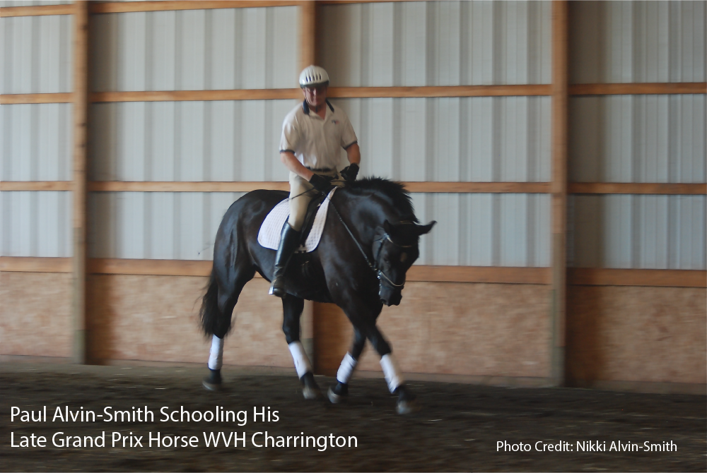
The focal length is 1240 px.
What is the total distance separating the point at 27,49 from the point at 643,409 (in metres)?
6.96

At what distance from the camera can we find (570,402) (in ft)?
30.9

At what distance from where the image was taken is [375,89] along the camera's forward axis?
11.2 meters

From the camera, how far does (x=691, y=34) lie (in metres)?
10.6

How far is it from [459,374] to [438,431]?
11.7 feet

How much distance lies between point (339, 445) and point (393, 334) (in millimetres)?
4250

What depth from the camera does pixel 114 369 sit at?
1144cm

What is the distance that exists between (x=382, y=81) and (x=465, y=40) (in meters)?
0.84

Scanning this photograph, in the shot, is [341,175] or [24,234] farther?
[24,234]

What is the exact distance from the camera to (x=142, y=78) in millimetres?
11961

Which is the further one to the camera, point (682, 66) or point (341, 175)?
point (682, 66)

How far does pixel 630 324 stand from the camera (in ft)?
35.1

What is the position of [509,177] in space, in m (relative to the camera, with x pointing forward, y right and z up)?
(10.93, 1.38, 0.52)

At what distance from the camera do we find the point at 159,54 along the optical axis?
1187 centimetres

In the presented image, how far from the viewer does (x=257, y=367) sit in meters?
11.4

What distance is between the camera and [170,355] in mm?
11742

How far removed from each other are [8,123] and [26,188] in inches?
26.8

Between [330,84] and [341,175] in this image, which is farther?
[330,84]

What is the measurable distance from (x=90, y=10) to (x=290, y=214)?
14.8 feet

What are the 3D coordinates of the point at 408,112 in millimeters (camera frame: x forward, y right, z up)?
(11180, 502, 1122)

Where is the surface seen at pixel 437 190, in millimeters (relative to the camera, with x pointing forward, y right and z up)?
(11062, 750, 408)
